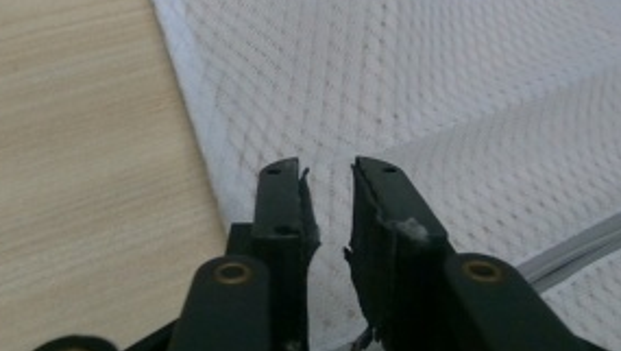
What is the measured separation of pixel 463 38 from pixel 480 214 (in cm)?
8.4

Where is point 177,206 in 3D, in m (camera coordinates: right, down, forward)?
(-0.045, 0.010, 0.157)

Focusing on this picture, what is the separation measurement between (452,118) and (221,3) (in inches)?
4.17

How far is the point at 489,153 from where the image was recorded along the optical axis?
19.3cm

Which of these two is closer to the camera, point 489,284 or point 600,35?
point 489,284

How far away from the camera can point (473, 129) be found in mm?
195

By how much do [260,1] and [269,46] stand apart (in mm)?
23

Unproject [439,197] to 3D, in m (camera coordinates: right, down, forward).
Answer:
(0.048, 0.008, 0.181)

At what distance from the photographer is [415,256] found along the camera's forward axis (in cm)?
7.4

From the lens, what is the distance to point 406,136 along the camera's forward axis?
0.615 feet

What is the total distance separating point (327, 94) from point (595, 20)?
0.503 ft

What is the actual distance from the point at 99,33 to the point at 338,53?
9.4 cm

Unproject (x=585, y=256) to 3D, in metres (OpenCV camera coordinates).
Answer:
(0.104, 0.031, 0.184)

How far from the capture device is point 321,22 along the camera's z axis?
7.73 inches

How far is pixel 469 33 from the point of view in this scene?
0.216m

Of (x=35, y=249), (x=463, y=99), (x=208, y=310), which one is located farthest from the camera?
(x=463, y=99)

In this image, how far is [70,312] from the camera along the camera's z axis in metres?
0.138

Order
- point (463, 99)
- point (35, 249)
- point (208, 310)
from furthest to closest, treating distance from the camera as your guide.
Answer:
1. point (463, 99)
2. point (35, 249)
3. point (208, 310)

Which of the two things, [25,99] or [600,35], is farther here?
[600,35]

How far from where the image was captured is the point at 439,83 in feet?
0.658

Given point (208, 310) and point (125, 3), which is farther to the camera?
point (125, 3)

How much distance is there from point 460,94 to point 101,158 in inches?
5.68

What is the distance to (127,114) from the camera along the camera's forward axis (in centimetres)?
16.6
